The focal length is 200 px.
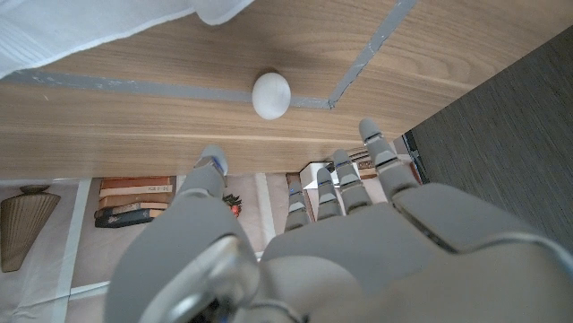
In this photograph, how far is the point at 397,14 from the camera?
7.59 inches

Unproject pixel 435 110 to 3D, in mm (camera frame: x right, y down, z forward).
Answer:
(278, -104, 372)

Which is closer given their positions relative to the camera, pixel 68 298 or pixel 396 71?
pixel 396 71

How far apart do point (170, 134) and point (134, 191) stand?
0.564ft

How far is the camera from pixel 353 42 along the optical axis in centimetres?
21.4

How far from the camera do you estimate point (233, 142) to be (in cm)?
36.5

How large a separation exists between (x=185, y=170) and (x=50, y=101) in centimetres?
21.7

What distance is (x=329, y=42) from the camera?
210 mm

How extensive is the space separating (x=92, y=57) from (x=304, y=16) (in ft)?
0.67

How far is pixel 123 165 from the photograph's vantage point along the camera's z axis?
36.9 centimetres

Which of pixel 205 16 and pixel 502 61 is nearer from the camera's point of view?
pixel 205 16

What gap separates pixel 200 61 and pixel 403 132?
41.2 centimetres

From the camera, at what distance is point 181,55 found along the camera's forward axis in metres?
0.20

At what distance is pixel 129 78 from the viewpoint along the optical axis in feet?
0.71

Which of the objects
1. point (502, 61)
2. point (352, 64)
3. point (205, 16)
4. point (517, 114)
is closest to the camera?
point (205, 16)

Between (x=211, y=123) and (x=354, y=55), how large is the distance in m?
0.22

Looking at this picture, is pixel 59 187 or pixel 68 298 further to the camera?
pixel 59 187

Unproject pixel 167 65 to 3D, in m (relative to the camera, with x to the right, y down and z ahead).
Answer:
(-0.125, -0.101, 0.208)

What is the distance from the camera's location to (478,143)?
56.06 inches

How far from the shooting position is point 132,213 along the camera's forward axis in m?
0.38

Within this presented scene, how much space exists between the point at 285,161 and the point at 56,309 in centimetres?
45.1

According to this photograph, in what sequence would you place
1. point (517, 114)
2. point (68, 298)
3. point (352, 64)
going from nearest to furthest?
point (352, 64)
point (68, 298)
point (517, 114)

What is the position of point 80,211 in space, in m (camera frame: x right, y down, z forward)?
(-0.377, 0.067, 0.361)
